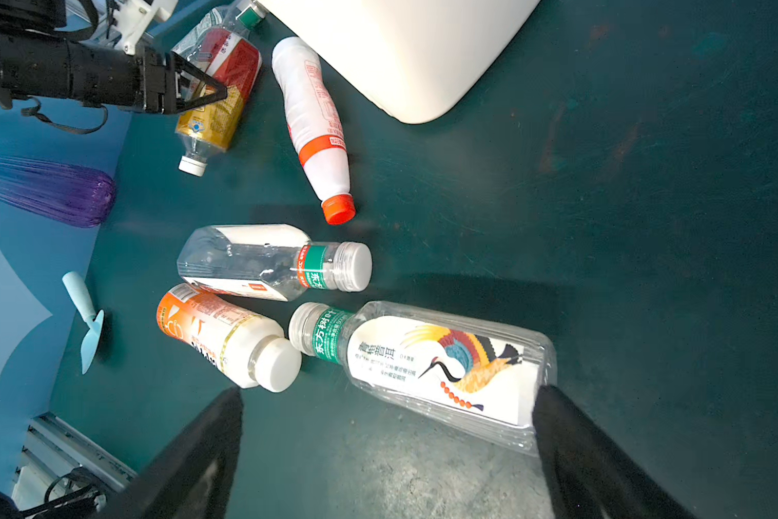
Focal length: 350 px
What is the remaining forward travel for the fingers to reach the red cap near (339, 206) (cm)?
23.7 centimetres
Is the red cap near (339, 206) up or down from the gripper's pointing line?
down
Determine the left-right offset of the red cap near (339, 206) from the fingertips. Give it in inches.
1.4 inches left
